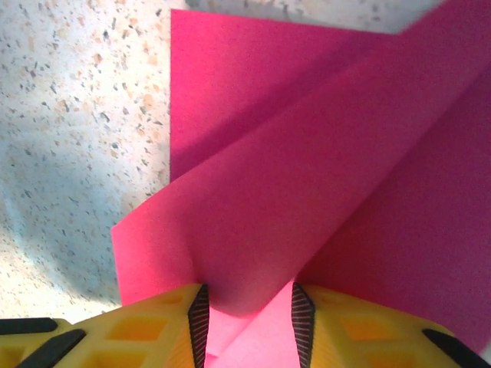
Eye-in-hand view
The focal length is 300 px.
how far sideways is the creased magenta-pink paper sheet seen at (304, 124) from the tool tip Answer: 1.2 centimeters right
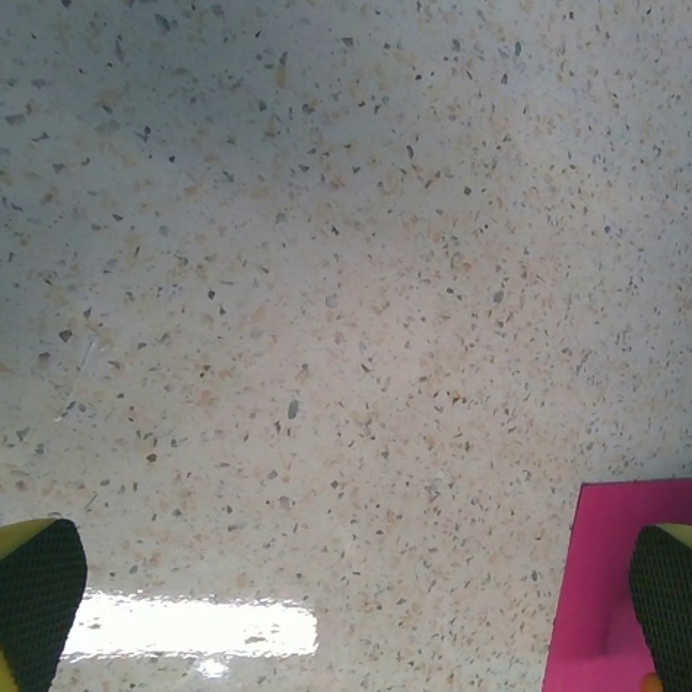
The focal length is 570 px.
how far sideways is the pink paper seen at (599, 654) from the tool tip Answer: 11.5 centimeters right
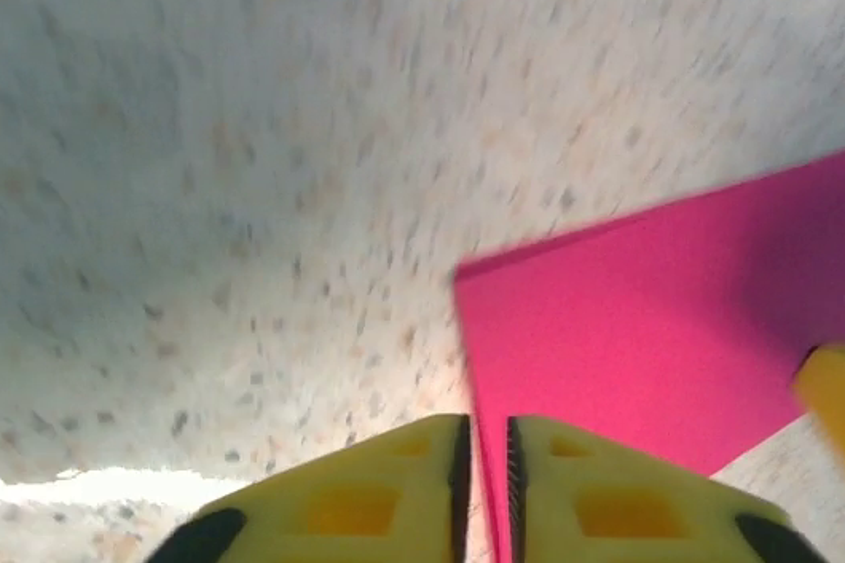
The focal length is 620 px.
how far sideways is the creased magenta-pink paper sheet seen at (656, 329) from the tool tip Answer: 4.8 centimeters right
